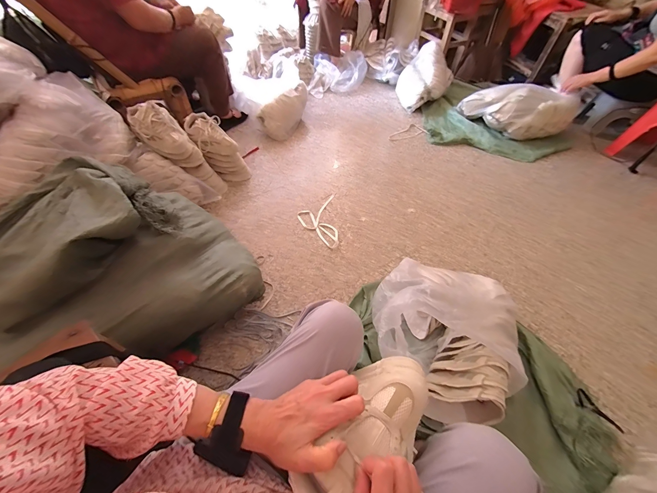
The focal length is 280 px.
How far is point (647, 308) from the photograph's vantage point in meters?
1.008

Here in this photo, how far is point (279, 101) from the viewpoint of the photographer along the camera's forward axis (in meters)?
1.498

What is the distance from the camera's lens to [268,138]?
62.01 inches

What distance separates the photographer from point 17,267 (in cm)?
59.9

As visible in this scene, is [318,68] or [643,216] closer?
[643,216]

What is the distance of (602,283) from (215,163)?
65.85 inches

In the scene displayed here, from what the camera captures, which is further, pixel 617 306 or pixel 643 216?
pixel 643 216

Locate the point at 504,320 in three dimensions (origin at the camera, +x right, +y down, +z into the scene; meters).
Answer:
(0.536, 0.224, 0.845)

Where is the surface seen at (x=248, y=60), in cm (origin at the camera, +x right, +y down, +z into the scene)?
(-51.7, -120.5, 180.2)

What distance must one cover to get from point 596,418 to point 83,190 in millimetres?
1542

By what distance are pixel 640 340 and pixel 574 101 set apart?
121.1 cm

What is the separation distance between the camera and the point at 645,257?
3.800 feet

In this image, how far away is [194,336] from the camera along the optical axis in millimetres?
860

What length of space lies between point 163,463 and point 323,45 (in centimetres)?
234.0

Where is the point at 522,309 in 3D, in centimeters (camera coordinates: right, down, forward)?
(71.1, 23.1, 102.3)

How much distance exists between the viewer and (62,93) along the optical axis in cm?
83.9

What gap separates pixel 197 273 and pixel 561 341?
121.2cm

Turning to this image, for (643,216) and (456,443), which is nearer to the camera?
(456,443)

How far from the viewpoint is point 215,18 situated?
4.644ft

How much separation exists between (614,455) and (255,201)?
4.871 feet

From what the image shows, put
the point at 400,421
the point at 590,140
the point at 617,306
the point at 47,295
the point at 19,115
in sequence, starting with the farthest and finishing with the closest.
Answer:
the point at 590,140 → the point at 617,306 → the point at 19,115 → the point at 47,295 → the point at 400,421

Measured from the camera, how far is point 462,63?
1.956 meters

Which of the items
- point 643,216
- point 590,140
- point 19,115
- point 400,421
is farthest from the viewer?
point 590,140
